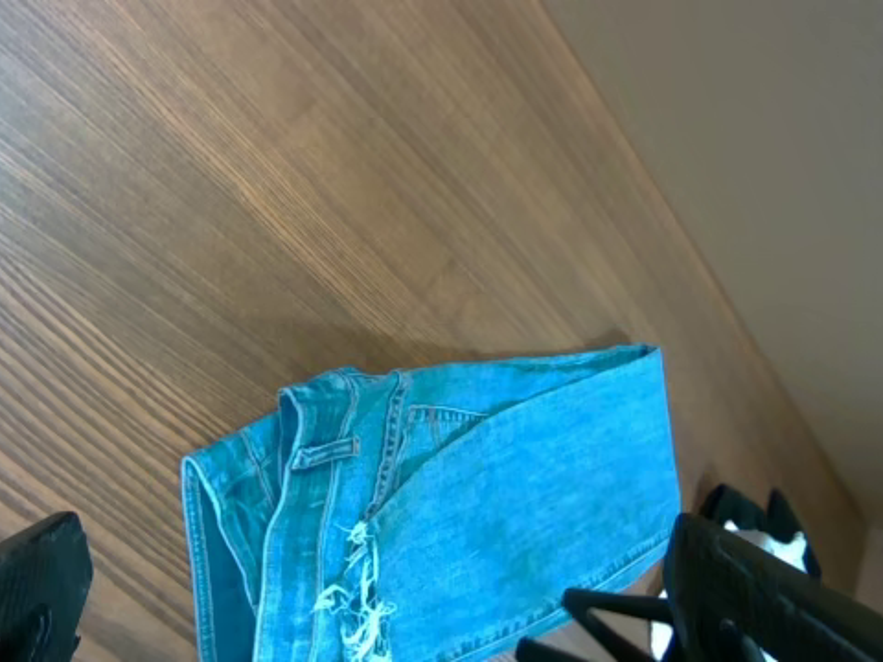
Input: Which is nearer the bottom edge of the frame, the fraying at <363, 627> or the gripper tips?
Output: The fraying at <363, 627>.
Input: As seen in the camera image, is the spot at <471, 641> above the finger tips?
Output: No.
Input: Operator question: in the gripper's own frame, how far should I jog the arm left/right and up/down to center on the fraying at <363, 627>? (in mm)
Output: 13 millimetres left; 296 millimetres down.
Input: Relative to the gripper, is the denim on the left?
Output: No.
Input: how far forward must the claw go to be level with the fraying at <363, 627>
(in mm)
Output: 211 millimetres.
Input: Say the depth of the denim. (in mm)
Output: 470 millimetres.
